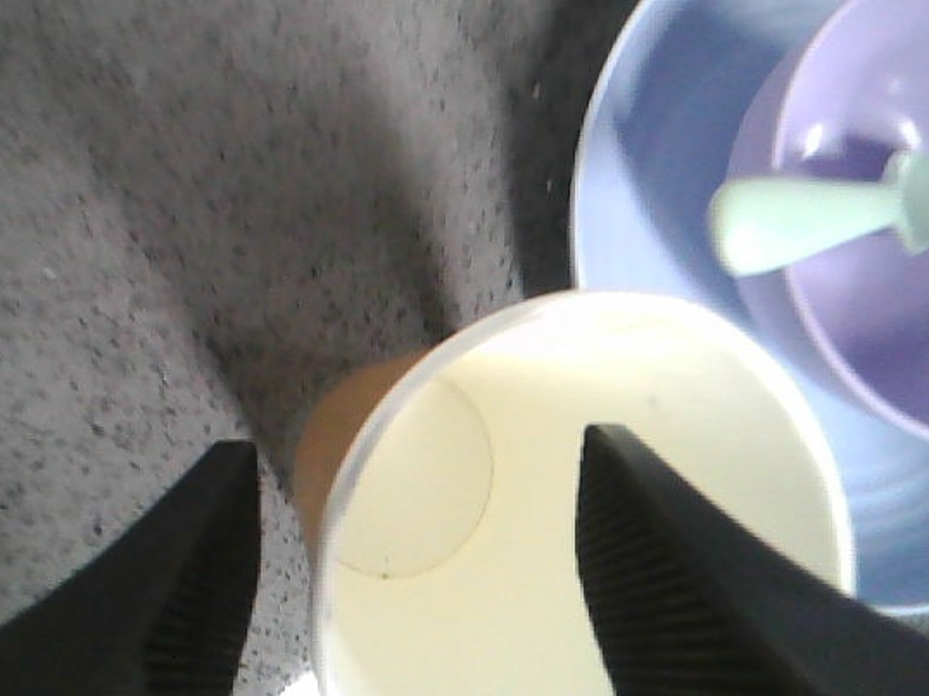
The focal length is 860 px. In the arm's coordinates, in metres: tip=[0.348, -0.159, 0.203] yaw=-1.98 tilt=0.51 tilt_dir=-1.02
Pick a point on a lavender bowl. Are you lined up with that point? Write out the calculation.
Lavender bowl: at (886, 327)
Going straight down, the gripper lands at: (275, 389)
Error right in the image ~ 0.194 m
Error up in the image ~ 0.019 m
Image right, in the arm's axes = (cos(yaw), sin(yaw)) = (cos(-1.98), sin(-1.98)) = (-0.398, -0.917)
Image up, in the arm's axes = (-sin(yaw), cos(yaw)) = (0.917, -0.398)
Move = error right * image right + error up * image up = 0.194 * (-0.398, -0.917) + 0.019 * (0.917, -0.398) = (-0.060, -0.185) m
Goal = tip + move = (0.348, -0.159) + (-0.060, -0.185) = (0.288, -0.344) m
Distance to move = sqrt((-0.060)**2 + (-0.185)**2) = 0.194 m
Lined up (within 0.02 m)? 0.194 >= 0.02, so no
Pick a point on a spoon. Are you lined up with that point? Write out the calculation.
Spoon: at (771, 223)
Going straight down, the gripper lands at: (275, 389)
Error right in the image ~ 0.097 m
Error up in the image ~ 0.044 m
Image right, in the arm's axes = (cos(yaw), sin(yaw)) = (cos(-1.98), sin(-1.98)) = (-0.398, -0.917)
Image up, in the arm's axes = (-sin(yaw), cos(yaw)) = (0.917, -0.398)
Move = error right * image right + error up * image up = 0.097 * (-0.398, -0.917) + 0.044 * (0.917, -0.398) = (0.002, -0.106) m
Goal = tip + move = (0.348, -0.159) + (0.002, -0.106) = (0.350, -0.265) m
Distance to move = sqrt(0.002**2 + (-0.106)**2) = 0.106 m
Lined up (within 0.02 m)? 0.106 >= 0.02, so no
